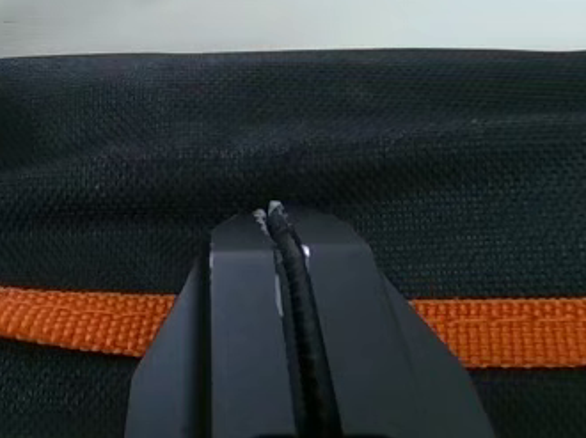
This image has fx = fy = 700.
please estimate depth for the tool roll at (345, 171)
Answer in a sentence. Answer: The tool roll at (345, 171) is at a depth of 111 mm.
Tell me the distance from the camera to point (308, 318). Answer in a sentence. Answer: From the viewpoint of this photo, point (308, 318) is 70 mm away.
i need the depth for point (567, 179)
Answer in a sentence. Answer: The picture puts point (567, 179) at a depth of 111 mm.
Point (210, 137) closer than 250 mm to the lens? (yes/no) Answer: Yes
